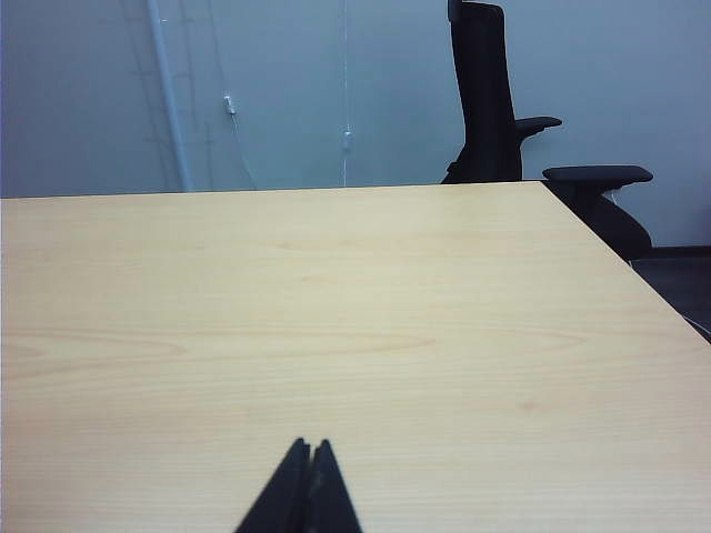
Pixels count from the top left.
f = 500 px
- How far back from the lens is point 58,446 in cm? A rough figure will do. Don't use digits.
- thirty-one centimetres
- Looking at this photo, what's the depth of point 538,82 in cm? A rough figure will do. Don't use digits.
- one hundred sixty-three centimetres
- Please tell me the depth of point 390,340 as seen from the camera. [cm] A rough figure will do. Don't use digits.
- thirty-nine centimetres
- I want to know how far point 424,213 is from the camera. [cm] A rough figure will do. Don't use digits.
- sixty-one centimetres
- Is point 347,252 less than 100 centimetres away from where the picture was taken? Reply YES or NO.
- YES
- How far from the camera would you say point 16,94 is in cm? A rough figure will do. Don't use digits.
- one hundred sixty-nine centimetres
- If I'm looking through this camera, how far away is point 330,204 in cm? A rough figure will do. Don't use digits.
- sixty-five centimetres
